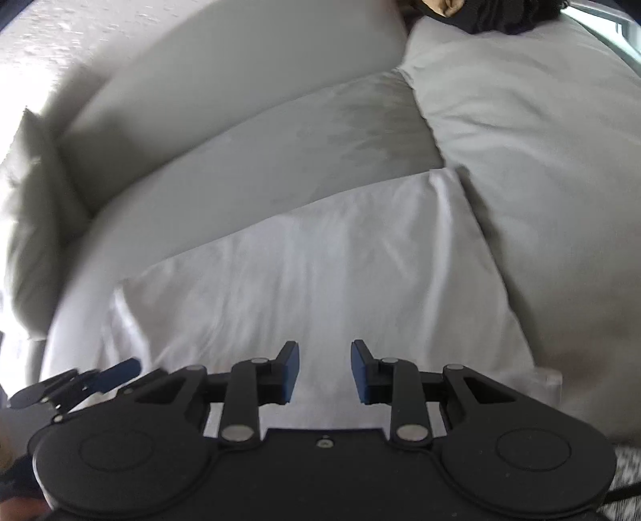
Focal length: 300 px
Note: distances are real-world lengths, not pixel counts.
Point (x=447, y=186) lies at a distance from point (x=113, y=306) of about 17 inches.
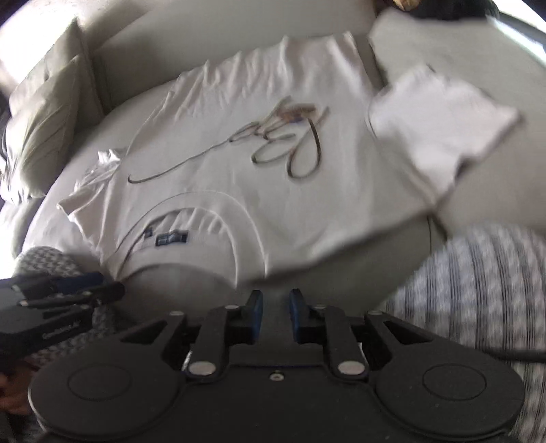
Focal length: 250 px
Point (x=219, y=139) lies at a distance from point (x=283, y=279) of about 8 inches.
